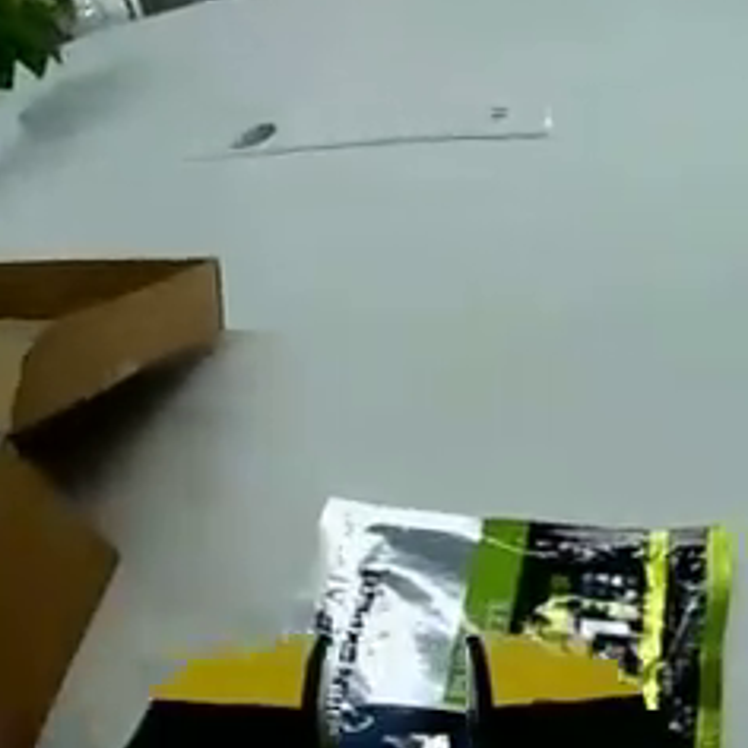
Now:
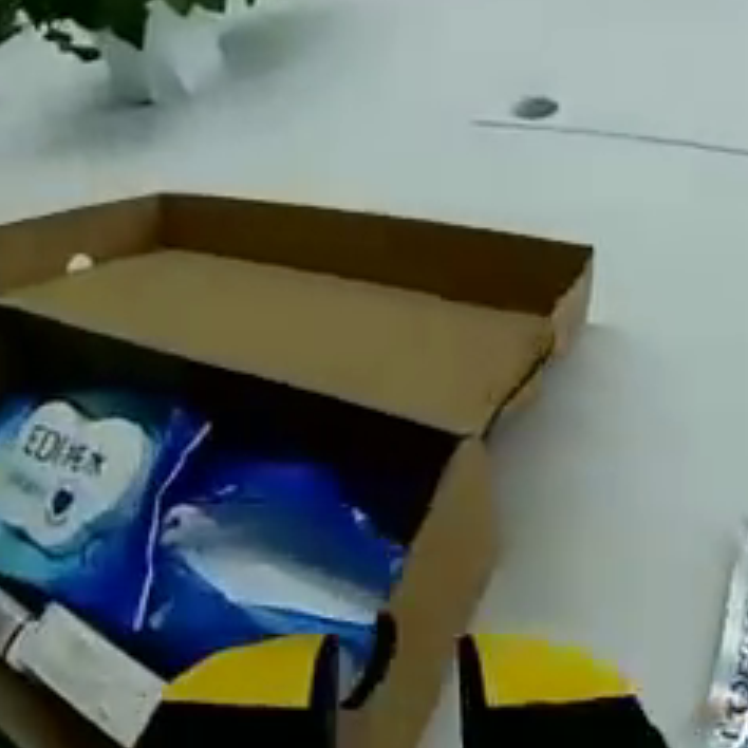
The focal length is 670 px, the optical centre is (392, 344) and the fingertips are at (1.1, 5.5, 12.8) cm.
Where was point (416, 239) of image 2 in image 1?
[88, 277]
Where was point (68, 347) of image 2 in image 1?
out of view
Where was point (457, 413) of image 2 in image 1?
[10, 416]
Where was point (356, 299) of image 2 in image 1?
[9, 336]
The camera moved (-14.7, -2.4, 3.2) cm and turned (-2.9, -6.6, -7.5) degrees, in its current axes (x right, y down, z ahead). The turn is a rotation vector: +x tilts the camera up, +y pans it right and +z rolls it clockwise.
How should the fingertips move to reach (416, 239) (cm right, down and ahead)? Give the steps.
In image 1: (88, 277)
Lens distortion: too large to triangulate
Estimated depth ≈ 36.3 cm
Right of the camera = (x - centre x) · depth / focal length = (416 - 392) · 36.3 / 670 = 1.3 cm
Down from the camera = (y - centre y) · depth / focal length = (239 - 344) · 36.3 / 670 = -5.7 cm
Offset = (right, down, depth) - fingertips = (1.3, -5.7, 36.3) - (1.1, 5.5, 12.8) = (0.2, -11.2, 23.5) cm
If I closed now, would that point be between the fingertips? no
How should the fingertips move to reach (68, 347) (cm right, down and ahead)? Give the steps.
In image 1: out of view, so can't triangulate
Estimated depth ≈ 30.6 cm
Right of the camera ≈ -16.1 cm
Down from the camera ≈ 0.1 cm
Offset = (right, down, depth) - fingertips = (-16.1, 0.1, 30.6) - (1.1, 5.5, 12.8) = (-17.2, -5.4, 17.8) cm
If I closed now, would that point be between the fingertips? no
